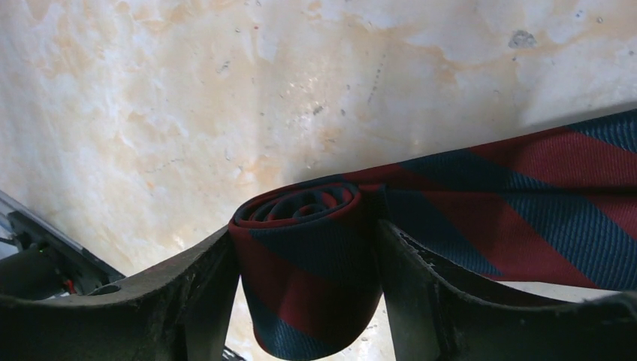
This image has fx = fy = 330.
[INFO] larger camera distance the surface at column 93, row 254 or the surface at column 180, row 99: the surface at column 93, row 254
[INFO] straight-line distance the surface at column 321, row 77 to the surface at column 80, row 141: 25 cm
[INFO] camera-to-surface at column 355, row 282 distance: 13 cm
